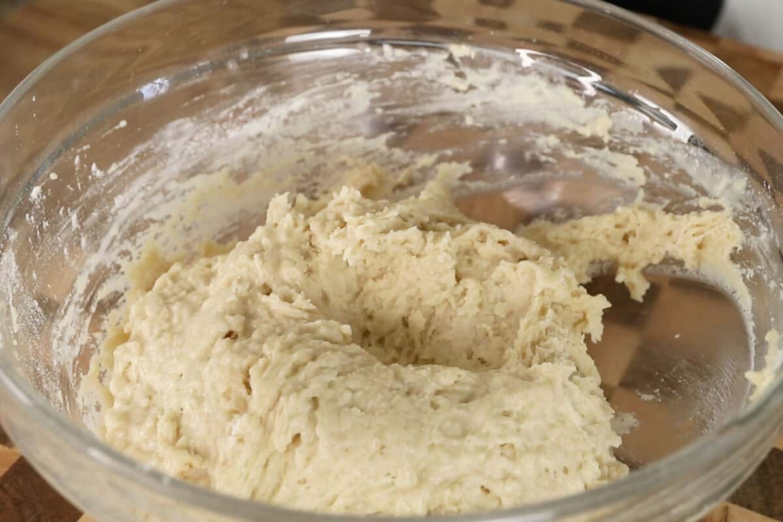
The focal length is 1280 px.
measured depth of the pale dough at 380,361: 382 mm.
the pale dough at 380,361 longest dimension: 180 mm.
